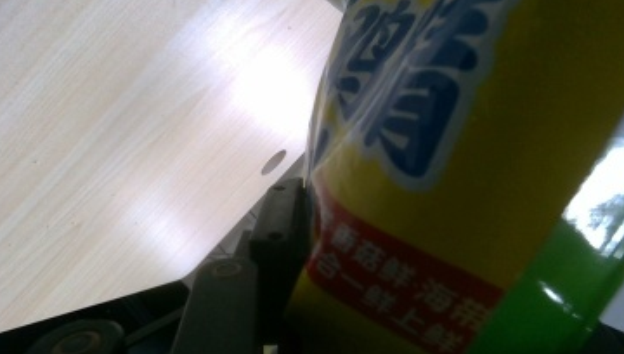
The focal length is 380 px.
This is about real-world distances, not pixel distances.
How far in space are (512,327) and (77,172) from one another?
0.796ft

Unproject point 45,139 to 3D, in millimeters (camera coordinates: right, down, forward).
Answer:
(-136, -19, 195)

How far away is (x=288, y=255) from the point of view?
0.279ft

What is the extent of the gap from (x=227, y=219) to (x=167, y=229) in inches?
4.58

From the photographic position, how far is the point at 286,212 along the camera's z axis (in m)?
0.098

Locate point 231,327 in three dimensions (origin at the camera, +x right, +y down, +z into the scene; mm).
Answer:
(-14, 25, 63)

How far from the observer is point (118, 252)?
33.0 centimetres

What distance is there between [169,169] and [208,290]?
24.3 centimetres

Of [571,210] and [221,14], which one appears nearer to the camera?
[571,210]

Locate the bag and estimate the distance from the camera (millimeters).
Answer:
[491, 176], 52 millimeters

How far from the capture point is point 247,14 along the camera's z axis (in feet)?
0.768

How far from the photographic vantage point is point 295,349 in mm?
71

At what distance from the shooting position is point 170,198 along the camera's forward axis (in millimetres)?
329

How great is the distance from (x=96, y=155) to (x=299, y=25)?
164 mm

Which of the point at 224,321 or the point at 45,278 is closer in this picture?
the point at 224,321

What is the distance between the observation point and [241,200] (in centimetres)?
46.0

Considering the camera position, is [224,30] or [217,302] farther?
[224,30]

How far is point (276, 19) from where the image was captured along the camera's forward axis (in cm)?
25.7
